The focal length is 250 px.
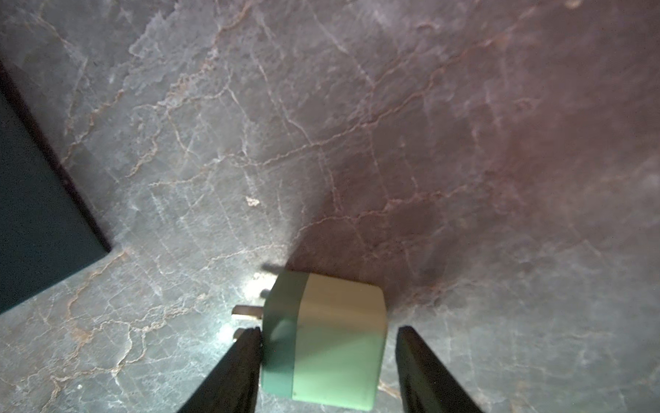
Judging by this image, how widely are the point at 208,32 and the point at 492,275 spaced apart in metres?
0.144

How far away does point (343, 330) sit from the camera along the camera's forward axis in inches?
3.47

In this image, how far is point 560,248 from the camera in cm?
9.7

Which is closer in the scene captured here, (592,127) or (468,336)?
(592,127)

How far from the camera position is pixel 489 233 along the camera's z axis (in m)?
0.099

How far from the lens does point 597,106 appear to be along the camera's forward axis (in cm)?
8.4

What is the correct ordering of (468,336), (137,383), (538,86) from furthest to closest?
(137,383) → (468,336) → (538,86)

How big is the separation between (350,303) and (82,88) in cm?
14.2

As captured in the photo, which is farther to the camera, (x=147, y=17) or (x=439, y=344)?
(x=439, y=344)

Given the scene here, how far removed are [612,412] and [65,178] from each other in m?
0.270

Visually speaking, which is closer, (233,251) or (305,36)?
(305,36)

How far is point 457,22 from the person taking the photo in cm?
8.2

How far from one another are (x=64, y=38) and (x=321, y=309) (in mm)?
148

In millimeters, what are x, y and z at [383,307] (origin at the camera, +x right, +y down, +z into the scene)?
(20, 36, 96)

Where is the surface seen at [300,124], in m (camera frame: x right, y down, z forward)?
(-0.012, -0.030, 0.097)

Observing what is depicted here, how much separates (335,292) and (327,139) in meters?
0.057

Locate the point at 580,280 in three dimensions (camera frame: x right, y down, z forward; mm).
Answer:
(98, 27, 99)

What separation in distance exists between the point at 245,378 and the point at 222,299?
51 mm

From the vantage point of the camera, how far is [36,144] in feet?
0.357

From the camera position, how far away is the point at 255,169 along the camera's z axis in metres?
0.104

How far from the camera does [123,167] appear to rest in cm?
11.1

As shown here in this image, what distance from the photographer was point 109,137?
0.355 feet

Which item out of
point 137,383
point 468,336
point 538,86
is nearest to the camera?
point 538,86
